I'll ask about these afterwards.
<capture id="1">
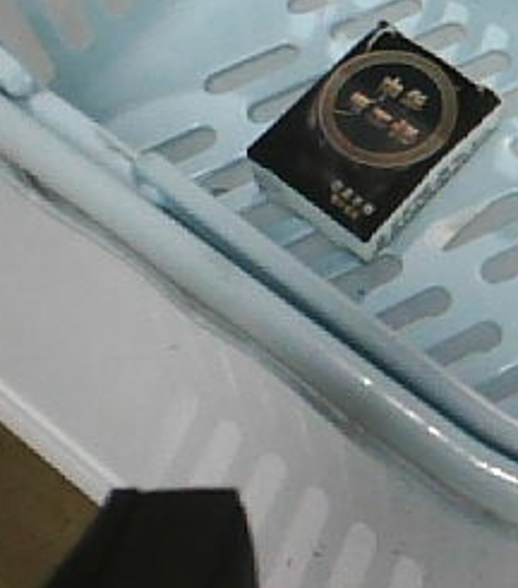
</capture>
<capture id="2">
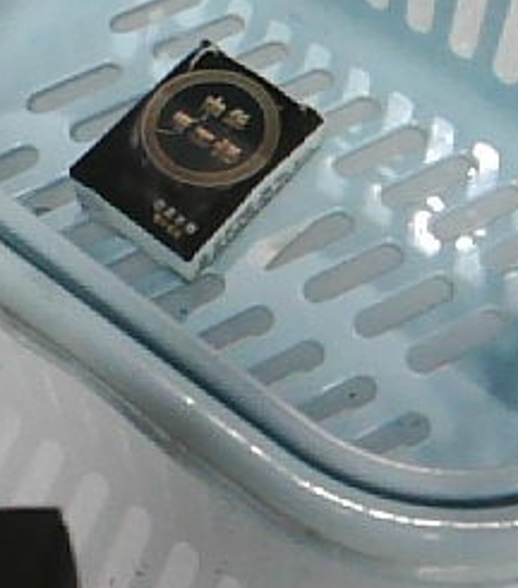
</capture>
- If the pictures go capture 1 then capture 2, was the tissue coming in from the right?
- Yes.
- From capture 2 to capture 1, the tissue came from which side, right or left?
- Left.
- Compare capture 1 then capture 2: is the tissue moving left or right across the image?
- Left.
